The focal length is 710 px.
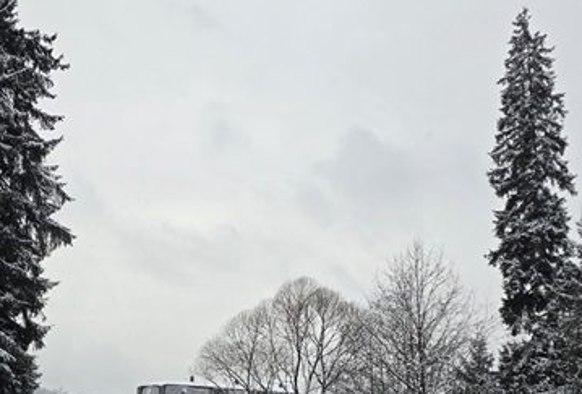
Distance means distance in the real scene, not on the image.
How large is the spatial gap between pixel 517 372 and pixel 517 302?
97.2 inches

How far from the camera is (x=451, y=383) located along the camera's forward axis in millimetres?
25967

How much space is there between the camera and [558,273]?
24525mm

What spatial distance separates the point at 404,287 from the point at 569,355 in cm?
679

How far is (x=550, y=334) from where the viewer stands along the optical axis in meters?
22.5

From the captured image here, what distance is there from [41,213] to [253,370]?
70.7 feet

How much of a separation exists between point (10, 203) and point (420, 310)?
14.8m

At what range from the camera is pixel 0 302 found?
20.3m

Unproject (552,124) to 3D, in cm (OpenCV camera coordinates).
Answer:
(904, -245, 2638)

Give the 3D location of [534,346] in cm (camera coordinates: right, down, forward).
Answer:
(776, 485, 2344)

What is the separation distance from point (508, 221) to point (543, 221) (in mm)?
1314

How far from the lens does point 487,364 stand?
28678 millimetres

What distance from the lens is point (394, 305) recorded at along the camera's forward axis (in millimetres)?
26726

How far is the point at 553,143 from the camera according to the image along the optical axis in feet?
85.5

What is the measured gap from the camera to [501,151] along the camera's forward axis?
87.5 feet

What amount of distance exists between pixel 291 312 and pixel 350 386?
21.7 feet

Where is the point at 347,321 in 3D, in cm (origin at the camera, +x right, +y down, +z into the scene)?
(311, 697, 3941)

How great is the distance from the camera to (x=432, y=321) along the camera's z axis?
26.1 m
